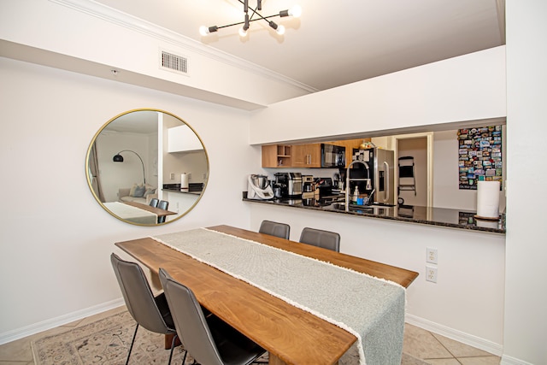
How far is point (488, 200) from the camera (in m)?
2.076
